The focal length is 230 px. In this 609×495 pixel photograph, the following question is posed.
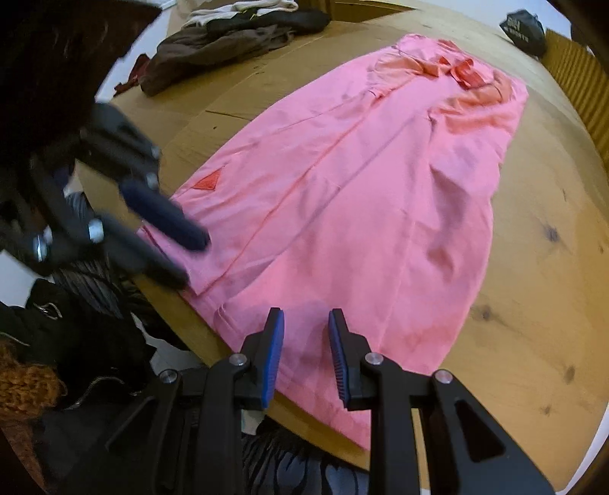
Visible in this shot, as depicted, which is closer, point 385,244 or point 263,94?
point 385,244

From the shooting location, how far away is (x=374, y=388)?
0.216 feet

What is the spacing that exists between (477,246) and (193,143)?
0.917 feet

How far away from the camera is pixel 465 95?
184 mm

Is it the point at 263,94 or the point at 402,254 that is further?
the point at 263,94

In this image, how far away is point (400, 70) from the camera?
0.216 metres

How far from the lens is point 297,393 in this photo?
0.376ft

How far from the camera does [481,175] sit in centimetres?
14.8

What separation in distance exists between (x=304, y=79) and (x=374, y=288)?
258 mm

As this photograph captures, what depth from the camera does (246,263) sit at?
0.148m

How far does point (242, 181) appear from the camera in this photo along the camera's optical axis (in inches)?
6.92

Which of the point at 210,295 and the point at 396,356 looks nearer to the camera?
the point at 396,356

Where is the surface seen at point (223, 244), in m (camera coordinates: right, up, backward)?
(-0.055, 0.005, -0.155)

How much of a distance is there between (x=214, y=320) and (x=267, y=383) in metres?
0.080

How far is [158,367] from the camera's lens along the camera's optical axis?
0.606m

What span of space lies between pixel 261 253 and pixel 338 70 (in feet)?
0.811

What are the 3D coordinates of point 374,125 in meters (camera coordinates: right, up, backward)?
(0.063, 0.113, -0.184)

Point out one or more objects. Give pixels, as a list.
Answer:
- wooden table [533, 248]
